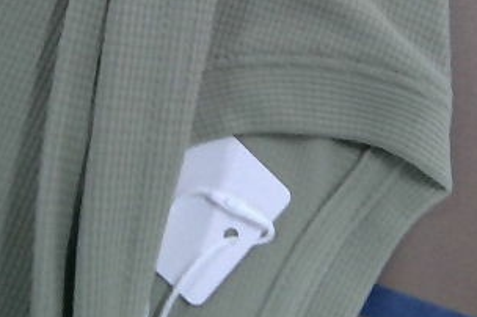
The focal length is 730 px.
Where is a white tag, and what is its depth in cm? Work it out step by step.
Location: (222, 167)
Endpoints: (157, 270), (255, 158)
Size in pixels = sqrt((255 - 157)^2 + (270 - 158)^2) = 149 px
Real size: about 3.9 cm
Distance from the camera = focal length * real size / size in pixels = 730 * 3.9 / 149 = 19.1 cm
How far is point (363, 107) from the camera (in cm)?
20.3
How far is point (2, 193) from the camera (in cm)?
18.7
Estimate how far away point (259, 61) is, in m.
0.201
